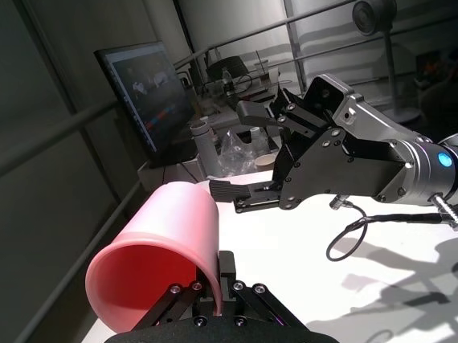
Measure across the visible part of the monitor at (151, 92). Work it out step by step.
Real size ~ 37.2 cm
Opposite edges: (127, 46), (174, 136)
Size in the image = sqrt((174 - 127)**2 + (136 - 46)**2) = 102 px
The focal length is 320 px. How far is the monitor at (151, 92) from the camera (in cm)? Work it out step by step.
Distance from the camera = focal length * real size / size in the image = 320 * 37.2 / 102 = 116.7 cm
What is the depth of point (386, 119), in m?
0.32
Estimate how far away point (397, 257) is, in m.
0.40
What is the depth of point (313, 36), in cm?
291.2
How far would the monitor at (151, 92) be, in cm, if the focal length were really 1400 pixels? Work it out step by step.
Distance from the camera = focal length * real size / size in the image = 1400 * 37.2 / 102 = 510.6 cm
